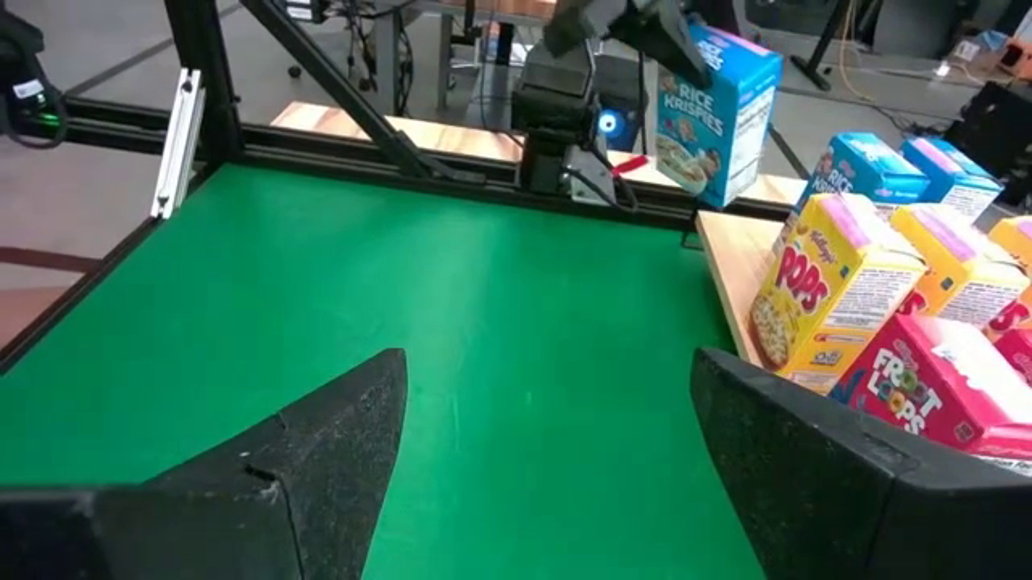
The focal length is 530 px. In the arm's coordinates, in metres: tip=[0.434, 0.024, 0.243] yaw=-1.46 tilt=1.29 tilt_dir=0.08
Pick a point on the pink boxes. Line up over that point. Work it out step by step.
Pink boxes: pixel (952, 389)
Spot straight below the gripper: below the picture
Error right in the picture ~ 0.188 m
Error up in the picture ~ 0.076 m
Picture right, in the arm's axes = (cos(yaw), sin(yaw)) = (cos(-1.46), sin(-1.46)) = (0.111, -0.994)
Picture up, in the arm's axes = (-sin(yaw), cos(yaw)) = (0.994, 0.111)
Move = error right * picture right + error up * picture up = 0.188 * (0.111, -0.994) + 0.076 * (0.994, 0.111) = (0.096, -0.178) m
Target = tip + move = (0.434, 0.024) + (0.096, -0.178) = (0.530, -0.154) m
Length of the move = sqrt(0.096**2 + (-0.178)**2) = 0.202 m
Lined up before moving (within 0.02 m)? 0.202 >= 0.02, so no
